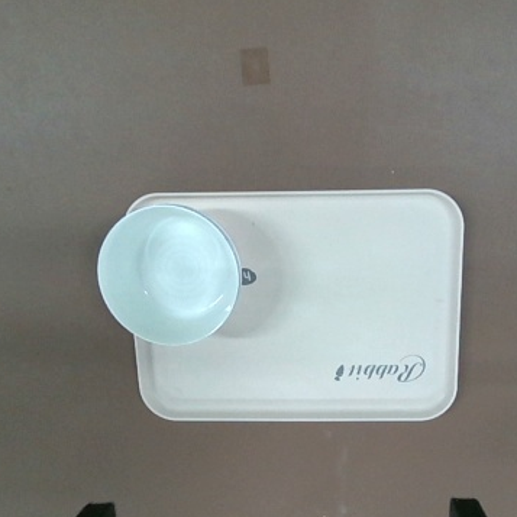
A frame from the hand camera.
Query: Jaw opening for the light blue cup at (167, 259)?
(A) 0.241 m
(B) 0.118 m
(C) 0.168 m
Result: B
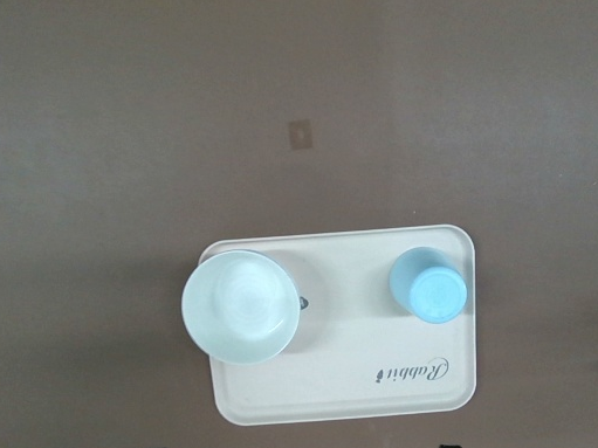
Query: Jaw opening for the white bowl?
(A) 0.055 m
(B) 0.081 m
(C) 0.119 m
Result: C
